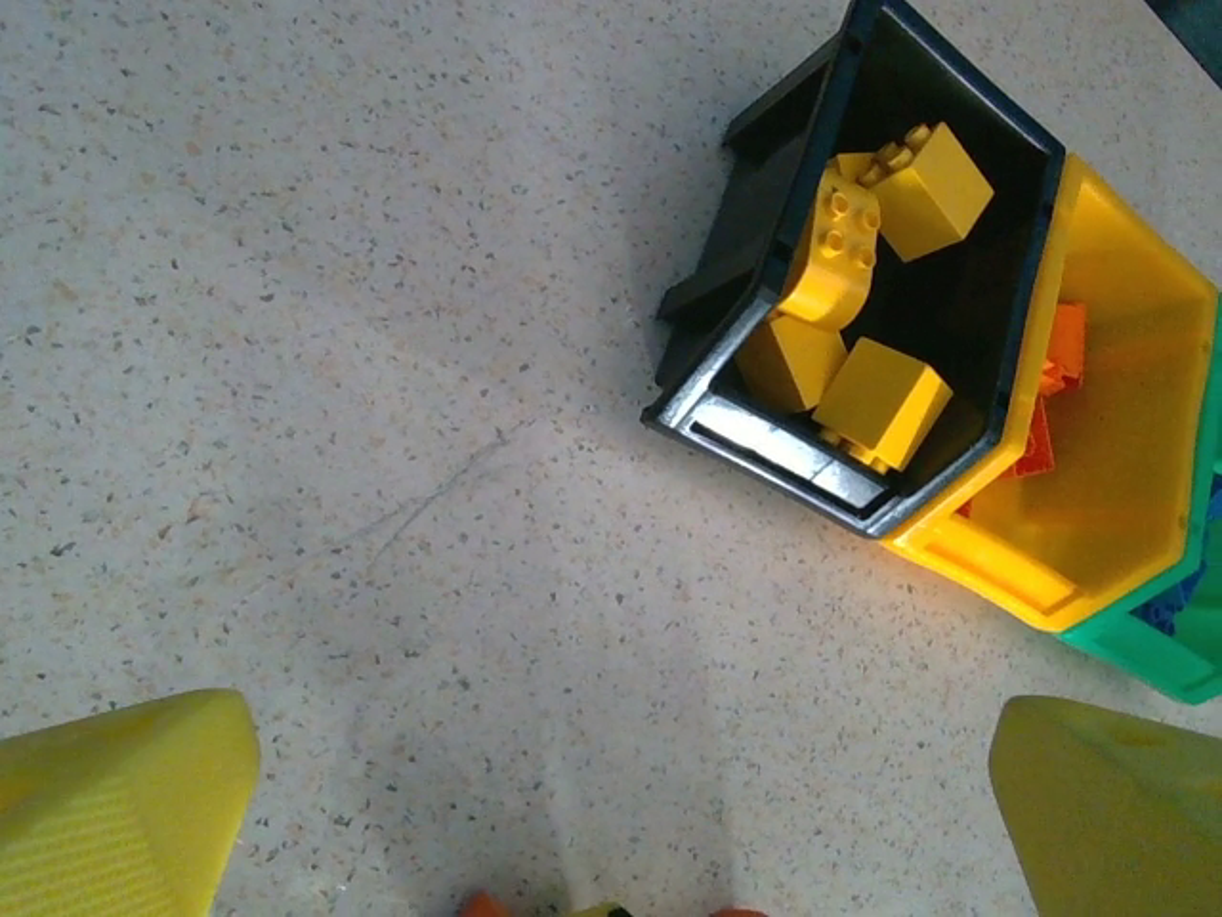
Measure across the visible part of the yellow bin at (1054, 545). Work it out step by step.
True size ≈ 18.3 cm
Opposite edges: (1004, 605), (1175, 251)
Size in the image = sqrt((1175 - 1004)^2 + (605 - 251)^2) = 393 px
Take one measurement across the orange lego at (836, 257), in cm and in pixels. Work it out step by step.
True size ≈ 5.6 cm
Opposite edges: (813, 323), (861, 188)
Size in the image = sqrt((861 - 813)^2 + (323 - 188)^2) = 143 px
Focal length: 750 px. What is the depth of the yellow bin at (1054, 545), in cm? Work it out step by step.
Distance from the camera = focal length * true size / size in the image = 750 * 18.3 / 393 = 34.9 cm
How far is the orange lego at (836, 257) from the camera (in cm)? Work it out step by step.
Distance from the camera = focal length * true size / size in the image = 750 * 5.6 / 143 = 29.4 cm
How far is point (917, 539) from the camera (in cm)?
30.9
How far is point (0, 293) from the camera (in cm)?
21.6
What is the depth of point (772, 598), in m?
0.324
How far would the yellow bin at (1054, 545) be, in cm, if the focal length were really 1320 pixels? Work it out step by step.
Distance from the camera = focal length * true size / size in the image = 1320 * 18.3 / 393 = 61.5 cm
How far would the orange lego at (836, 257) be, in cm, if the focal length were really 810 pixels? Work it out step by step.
Distance from the camera = focal length * true size / size in the image = 810 * 5.6 / 143 = 31.7 cm
